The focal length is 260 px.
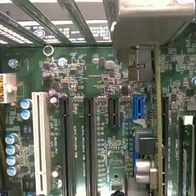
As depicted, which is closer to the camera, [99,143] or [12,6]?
[12,6]

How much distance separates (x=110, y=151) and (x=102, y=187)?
1.29 inches

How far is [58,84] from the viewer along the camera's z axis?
227mm

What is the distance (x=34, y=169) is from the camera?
23.0 centimetres

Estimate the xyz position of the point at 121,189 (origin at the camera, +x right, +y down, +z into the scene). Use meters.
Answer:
(0.020, 0.080, 0.223)

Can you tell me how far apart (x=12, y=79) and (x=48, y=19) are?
8.6 cm

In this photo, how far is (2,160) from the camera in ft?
0.76

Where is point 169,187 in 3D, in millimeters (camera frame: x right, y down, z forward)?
(62, 77, 217)

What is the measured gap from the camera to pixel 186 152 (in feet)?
0.71

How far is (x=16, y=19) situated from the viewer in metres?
0.15

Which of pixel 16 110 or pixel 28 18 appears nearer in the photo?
pixel 28 18

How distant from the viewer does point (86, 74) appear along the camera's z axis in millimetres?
226

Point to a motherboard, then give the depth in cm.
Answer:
(79, 77), 22.7 cm

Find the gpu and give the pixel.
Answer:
[151, 12]

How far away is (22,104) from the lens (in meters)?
0.22

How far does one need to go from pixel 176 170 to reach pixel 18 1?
17.4 centimetres

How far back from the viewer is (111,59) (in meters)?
0.22

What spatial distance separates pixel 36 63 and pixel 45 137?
63 millimetres
